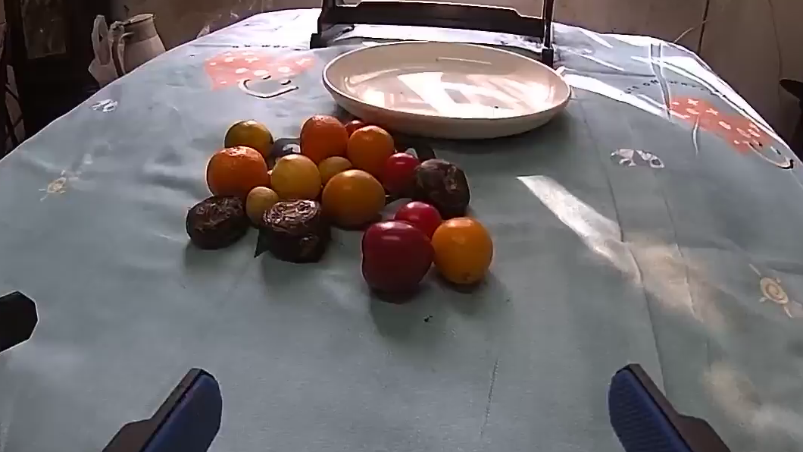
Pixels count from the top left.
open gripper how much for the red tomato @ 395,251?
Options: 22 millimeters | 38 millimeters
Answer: 38 millimeters
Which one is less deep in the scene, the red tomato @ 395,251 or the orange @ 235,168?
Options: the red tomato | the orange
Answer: the red tomato
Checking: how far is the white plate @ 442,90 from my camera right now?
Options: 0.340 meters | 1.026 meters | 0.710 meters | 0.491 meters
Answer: 0.491 meters
